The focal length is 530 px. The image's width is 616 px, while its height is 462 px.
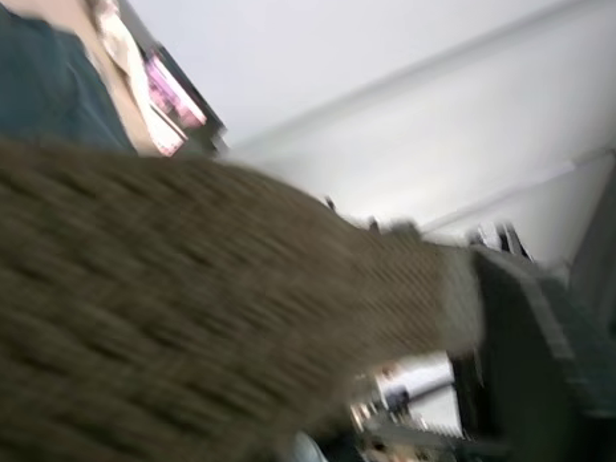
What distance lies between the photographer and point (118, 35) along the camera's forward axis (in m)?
0.686

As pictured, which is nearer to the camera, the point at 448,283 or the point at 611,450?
the point at 611,450

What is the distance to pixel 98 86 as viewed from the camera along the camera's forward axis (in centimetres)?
52.0

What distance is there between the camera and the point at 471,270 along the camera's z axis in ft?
0.279

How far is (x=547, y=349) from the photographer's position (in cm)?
6.8

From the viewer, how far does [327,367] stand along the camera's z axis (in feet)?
0.199

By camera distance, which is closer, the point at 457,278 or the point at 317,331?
the point at 317,331

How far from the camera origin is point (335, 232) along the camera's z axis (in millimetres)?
66

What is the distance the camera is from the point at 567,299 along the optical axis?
0.073 metres

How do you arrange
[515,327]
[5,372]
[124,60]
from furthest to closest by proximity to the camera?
[124,60], [515,327], [5,372]

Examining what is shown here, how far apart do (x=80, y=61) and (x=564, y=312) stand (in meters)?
0.519

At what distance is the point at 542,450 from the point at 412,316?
2.5 cm

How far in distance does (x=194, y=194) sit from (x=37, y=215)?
14 millimetres

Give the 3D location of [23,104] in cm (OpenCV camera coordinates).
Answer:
(-17.5, -7.8, 33.5)

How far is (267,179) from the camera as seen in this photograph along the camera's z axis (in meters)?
0.061

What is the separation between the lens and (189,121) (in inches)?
40.61

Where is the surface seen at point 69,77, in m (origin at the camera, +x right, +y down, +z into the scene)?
(-0.184, -0.119, 0.420)

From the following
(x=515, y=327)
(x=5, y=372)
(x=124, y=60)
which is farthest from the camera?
(x=124, y=60)

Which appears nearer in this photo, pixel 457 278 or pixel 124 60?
pixel 457 278

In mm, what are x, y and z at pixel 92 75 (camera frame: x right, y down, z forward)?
(-205, -149, 516)

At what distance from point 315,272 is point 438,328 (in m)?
0.026
